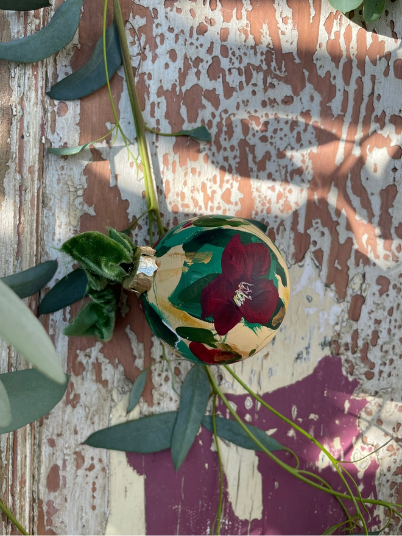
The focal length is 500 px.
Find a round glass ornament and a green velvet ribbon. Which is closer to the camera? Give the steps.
Round glass ornament: at (216, 290), depth ≈ 26.1 cm
Green velvet ribbon: at (100, 278), depth ≈ 29.6 cm
Depths: 26.1 < 29.6
Closer: round glass ornament
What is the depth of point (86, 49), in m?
0.330
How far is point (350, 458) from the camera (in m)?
0.352
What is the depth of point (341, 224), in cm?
35.0
